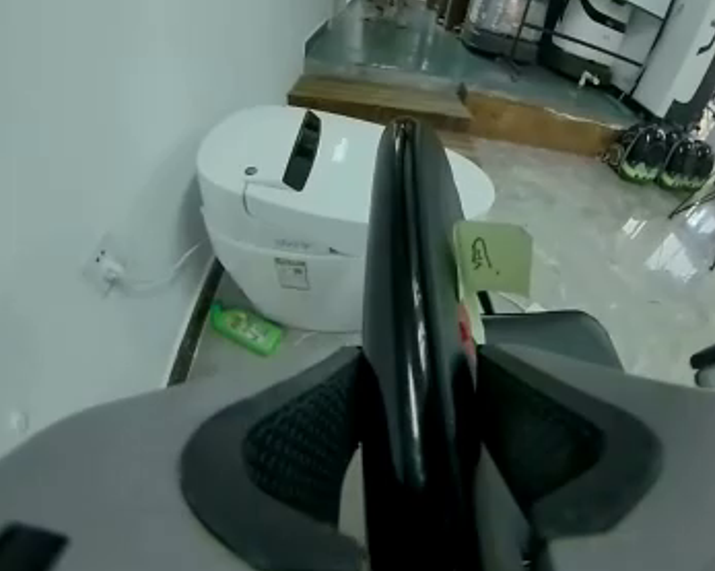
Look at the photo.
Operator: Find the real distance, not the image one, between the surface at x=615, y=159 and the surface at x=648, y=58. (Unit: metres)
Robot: 1.181 m.
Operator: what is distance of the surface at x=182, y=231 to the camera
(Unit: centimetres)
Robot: 75.8 cm.
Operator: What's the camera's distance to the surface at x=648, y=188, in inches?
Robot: 63.9 in.
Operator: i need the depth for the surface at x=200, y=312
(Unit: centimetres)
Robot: 91.1 cm.
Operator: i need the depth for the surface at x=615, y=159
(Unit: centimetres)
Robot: 163.6 cm.
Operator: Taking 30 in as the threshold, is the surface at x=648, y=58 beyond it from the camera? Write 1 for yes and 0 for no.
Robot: 1
